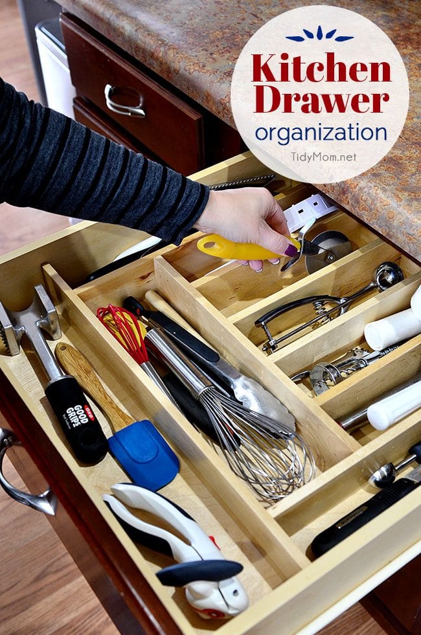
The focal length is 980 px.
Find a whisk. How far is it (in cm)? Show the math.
Location: (241, 429)
Endpoints: (145, 319), (296, 487)
Apparent span = sqrt((296 - 145)^2 + (487 - 319)^2) = 226 px
Real span: about 25.7 cm
Depth = focal length * real span / apparent span = 980 * 25.7 / 226 = 111.4 cm
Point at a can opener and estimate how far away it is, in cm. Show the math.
Location: (189, 555)
Endpoints: (115, 484), (239, 612)
Apparent span = sqrt((239 - 115)^2 + (612 - 484)^2) = 178 px
Real span: about 17.5 cm
Depth = focal length * real span / apparent span = 980 * 17.5 / 178 = 96.3 cm
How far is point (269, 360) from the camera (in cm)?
111.0
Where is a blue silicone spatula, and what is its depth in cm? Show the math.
Location: (126, 432)
Endpoints: (59, 344), (166, 483)
Apparent span = sqrt((166 - 59)^2 + (483 - 344)^2) = 175 px
Real span: about 19.8 cm
Depth = focal length * real span / apparent span = 980 * 19.8 / 175 = 110.9 cm
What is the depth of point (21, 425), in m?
1.083
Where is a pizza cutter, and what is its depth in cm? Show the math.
Location: (304, 247)
Endpoints: (198, 248), (351, 248)
Apparent span = 351 - 198 = 153 px
Real span: about 19.7 cm
Depth = focal length * real span / apparent span = 980 * 19.7 / 153 = 126.2 cm
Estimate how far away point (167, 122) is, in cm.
138.7
